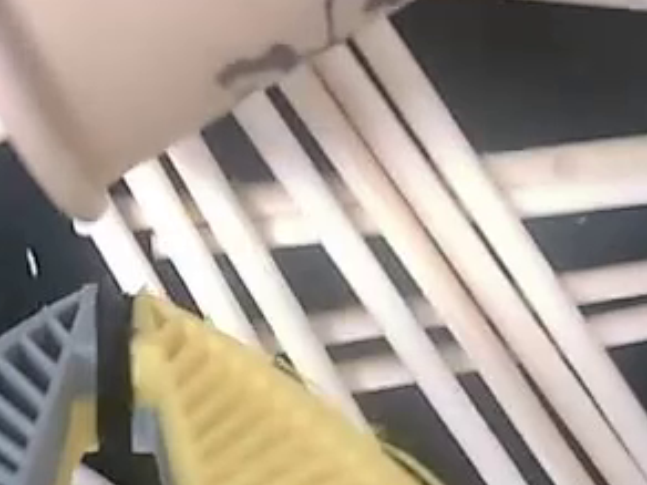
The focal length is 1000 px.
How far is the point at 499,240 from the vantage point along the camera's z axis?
17.0cm

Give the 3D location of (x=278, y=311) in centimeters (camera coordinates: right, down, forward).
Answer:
(-0.8, 1.1, 16.8)

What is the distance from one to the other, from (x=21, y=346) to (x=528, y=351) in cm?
9.4

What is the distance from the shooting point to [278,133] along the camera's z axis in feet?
0.526

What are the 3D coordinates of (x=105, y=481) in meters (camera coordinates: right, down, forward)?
(-0.039, 0.043, 0.179)

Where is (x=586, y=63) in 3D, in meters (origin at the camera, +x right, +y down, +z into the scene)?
(0.043, -0.029, 0.167)

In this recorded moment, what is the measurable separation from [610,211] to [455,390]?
40 mm

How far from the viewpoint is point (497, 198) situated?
0.549ft

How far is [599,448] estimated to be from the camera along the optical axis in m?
0.184

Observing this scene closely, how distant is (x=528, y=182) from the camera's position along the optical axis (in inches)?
6.71

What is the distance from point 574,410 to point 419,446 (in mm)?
28

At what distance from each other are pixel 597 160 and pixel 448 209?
0.026 m

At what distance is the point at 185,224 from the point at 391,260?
0.036m

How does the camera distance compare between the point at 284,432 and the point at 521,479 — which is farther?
the point at 521,479

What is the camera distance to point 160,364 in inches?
4.68

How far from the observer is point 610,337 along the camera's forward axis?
18.1 centimetres

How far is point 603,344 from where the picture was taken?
0.181m

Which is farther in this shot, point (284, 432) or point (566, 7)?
point (566, 7)

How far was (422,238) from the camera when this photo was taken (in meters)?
0.169

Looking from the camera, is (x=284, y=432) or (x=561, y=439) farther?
(x=561, y=439)

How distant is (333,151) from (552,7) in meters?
0.042
